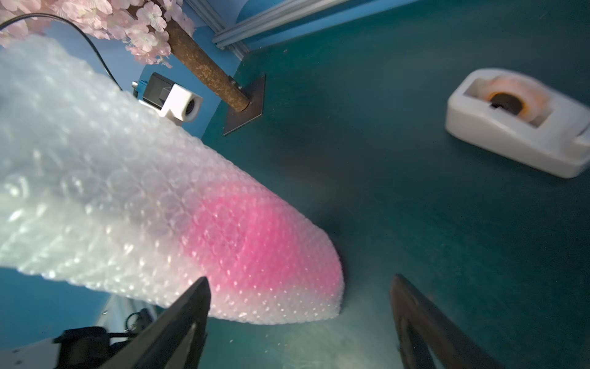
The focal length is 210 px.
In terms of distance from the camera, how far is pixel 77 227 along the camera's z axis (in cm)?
8.6

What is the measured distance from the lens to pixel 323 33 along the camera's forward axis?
51.2cm

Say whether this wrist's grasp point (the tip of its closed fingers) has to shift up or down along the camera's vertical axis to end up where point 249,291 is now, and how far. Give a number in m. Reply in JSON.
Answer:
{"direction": "down", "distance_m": 0.025}

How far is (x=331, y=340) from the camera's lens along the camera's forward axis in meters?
0.245

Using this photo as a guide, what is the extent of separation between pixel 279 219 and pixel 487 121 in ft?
0.741

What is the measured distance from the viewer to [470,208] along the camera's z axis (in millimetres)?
222

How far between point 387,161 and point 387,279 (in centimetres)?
14.3

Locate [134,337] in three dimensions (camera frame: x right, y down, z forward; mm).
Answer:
(-323, 303, 418)

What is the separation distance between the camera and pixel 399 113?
1.026 ft

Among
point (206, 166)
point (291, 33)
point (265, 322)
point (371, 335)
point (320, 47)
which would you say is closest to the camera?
point (206, 166)

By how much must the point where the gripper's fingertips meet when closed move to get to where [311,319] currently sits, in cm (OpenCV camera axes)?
(1.4, 9.2, 12.7)

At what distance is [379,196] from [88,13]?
0.512 meters

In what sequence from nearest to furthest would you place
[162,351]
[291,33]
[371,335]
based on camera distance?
[162,351]
[371,335]
[291,33]

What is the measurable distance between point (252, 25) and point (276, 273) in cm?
63.0

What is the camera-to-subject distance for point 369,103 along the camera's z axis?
13.81 inches

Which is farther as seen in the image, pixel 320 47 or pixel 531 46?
pixel 320 47

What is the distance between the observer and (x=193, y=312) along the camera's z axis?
83 mm

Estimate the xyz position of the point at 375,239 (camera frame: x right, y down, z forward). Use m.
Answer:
(0.104, 0.074, 0.262)

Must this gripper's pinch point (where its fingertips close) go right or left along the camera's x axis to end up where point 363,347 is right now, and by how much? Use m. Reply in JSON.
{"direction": "right", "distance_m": 0.071}

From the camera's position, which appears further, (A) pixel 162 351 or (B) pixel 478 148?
(B) pixel 478 148

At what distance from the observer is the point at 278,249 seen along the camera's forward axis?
0.165 m

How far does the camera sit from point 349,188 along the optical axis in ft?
1.013

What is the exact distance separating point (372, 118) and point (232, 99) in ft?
1.162

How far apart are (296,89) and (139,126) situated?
41.2cm

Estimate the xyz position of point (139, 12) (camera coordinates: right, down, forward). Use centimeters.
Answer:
(-26.5, -26.0, 35.2)

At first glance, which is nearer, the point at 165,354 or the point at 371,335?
the point at 165,354

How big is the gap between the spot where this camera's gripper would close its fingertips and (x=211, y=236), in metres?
0.067
